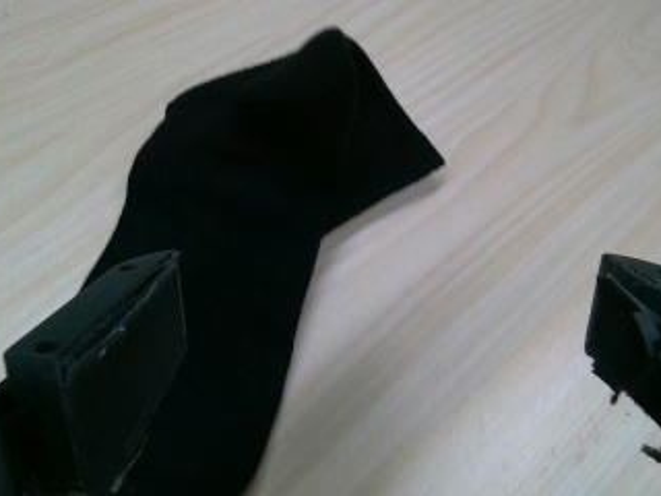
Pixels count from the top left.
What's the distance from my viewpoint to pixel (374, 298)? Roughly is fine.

18 cm, roughly.

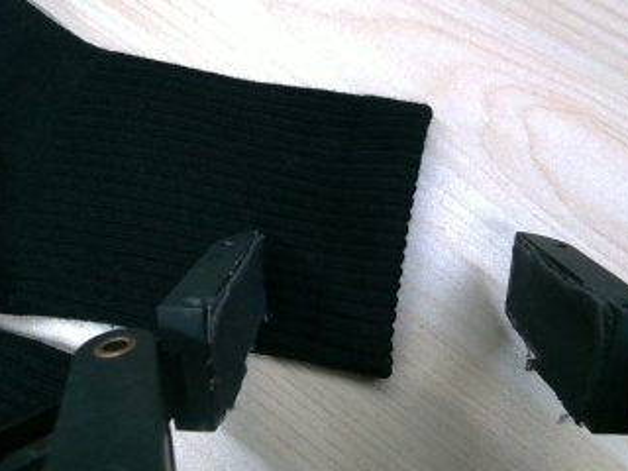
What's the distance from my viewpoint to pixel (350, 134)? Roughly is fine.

12 cm, roughly.

